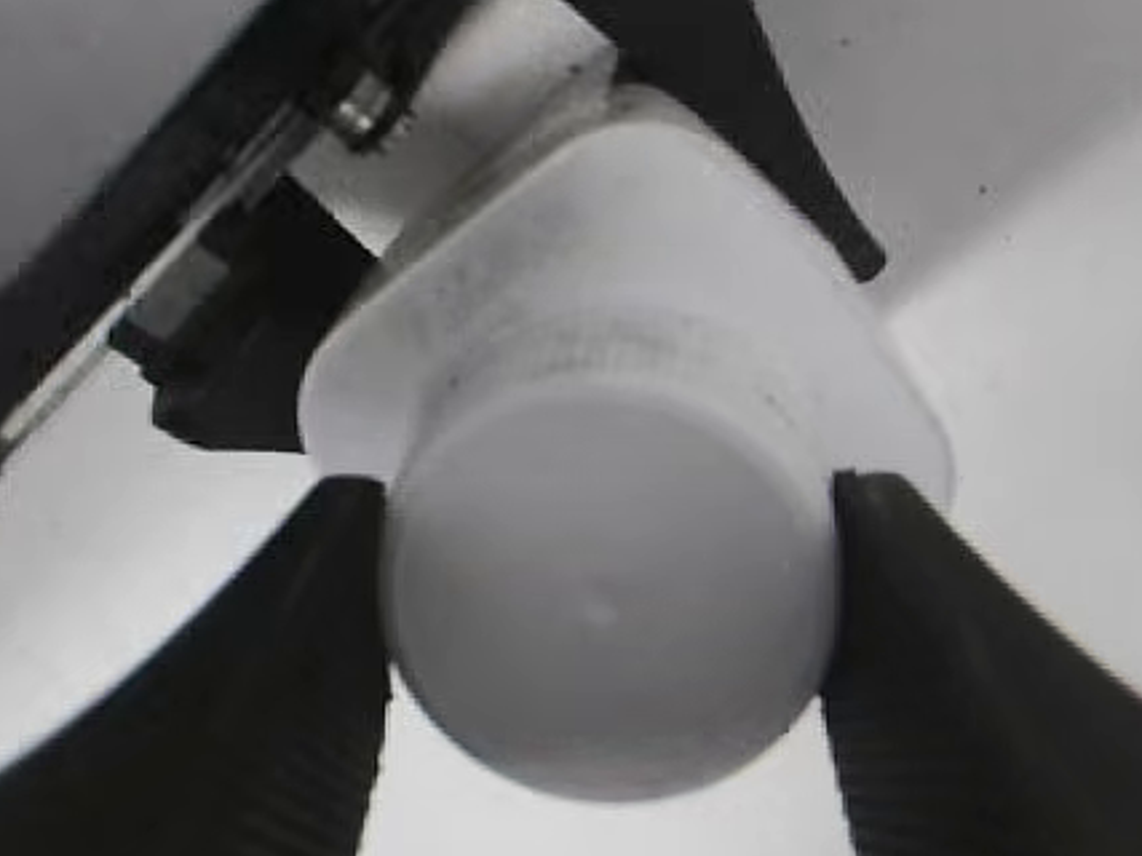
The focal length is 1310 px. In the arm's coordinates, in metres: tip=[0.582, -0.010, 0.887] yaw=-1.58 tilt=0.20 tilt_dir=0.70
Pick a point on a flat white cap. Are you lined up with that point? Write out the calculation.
Flat white cap: at (605, 619)
Spot straight below the gripper: (611, 575)
Error right in the picture ≈ 0.002 m
Error up in the picture ≈ 0.004 m
Picture right, in the arm's axes = (cos(yaw), sin(yaw)) = (cos(-1.58), sin(-1.58)) = (-0.009, -1.000)
Picture up, in the arm's axes = (-sin(yaw), cos(yaw)) = (1.000, -0.009)
Move = error right * picture right + error up * picture up = 0.002 * (-0.009, -1.000) + 0.004 * (1.000, -0.009) = (0.004, -0.002) m
Goal = tip + move = (0.582, -0.010) + (0.004, -0.002) = (0.586, -0.012) m
Length of the move = sqrt(0.004^2 + (-0.002)^2) = 0.004 m
Lined up (within 0.02 m)? 0.004 < 0.02, so yes
